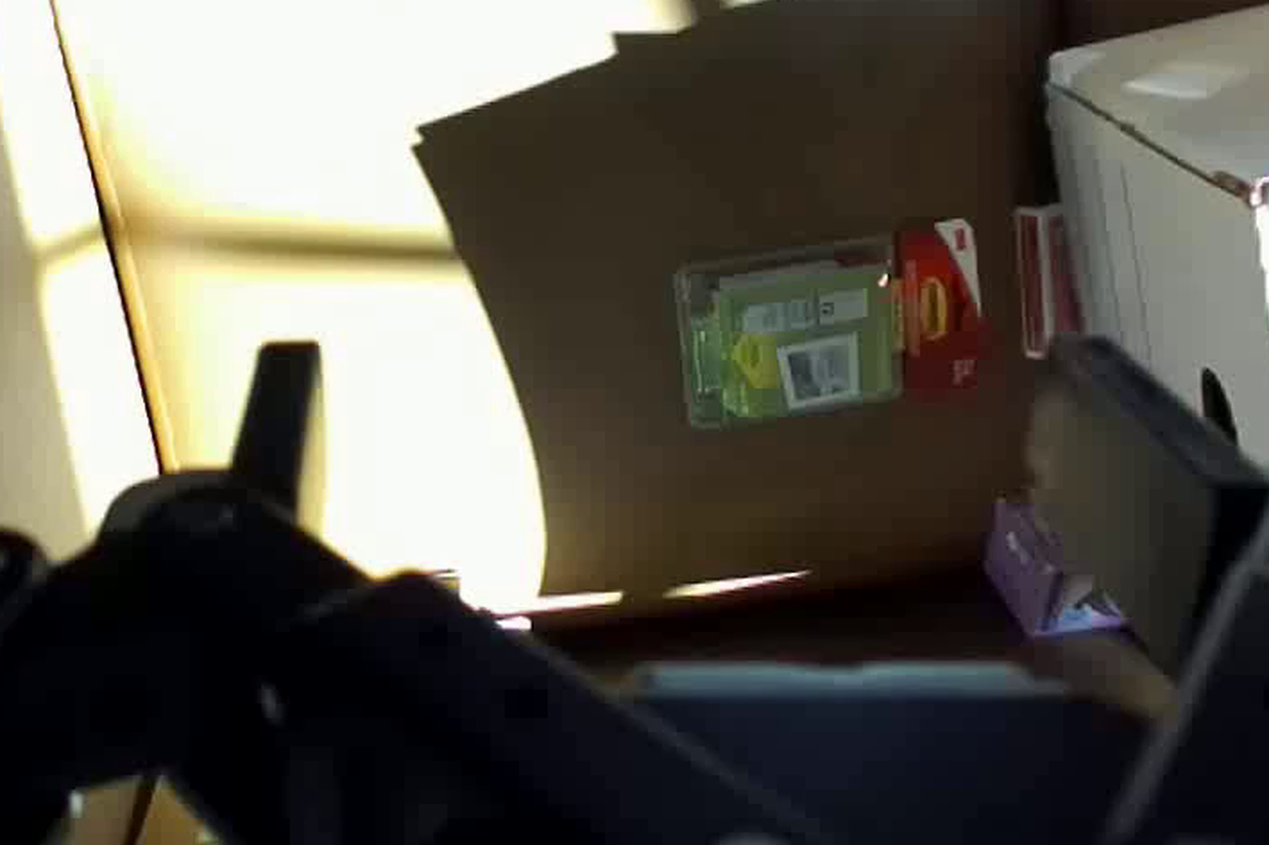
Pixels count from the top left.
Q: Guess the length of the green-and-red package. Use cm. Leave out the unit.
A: 17.2
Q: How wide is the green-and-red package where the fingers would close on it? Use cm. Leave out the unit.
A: 9.4
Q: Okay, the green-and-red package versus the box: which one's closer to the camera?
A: box
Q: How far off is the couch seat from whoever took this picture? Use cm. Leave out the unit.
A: 74.3
